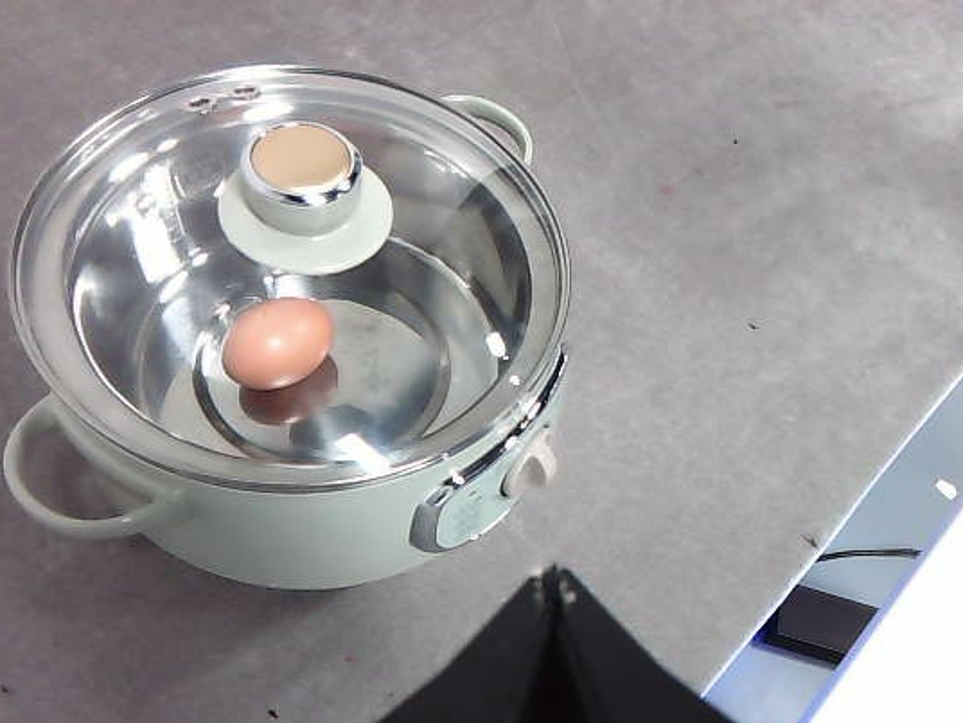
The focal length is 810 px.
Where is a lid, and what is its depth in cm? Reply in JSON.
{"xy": [487, 236], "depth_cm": 44.8}
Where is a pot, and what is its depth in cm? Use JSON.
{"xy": [308, 529], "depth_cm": 34.8}
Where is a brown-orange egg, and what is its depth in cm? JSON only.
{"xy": [279, 344], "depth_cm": 37.8}
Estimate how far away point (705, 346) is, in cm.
57.0
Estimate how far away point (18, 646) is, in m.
0.404
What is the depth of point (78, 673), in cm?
40.3
